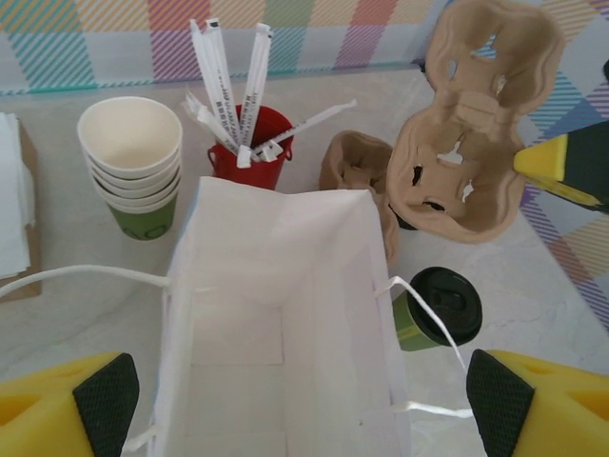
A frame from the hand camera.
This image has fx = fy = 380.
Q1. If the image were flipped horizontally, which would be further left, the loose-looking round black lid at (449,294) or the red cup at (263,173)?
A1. The loose-looking round black lid

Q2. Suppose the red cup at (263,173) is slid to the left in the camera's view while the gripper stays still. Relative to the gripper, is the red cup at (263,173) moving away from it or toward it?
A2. Away from it

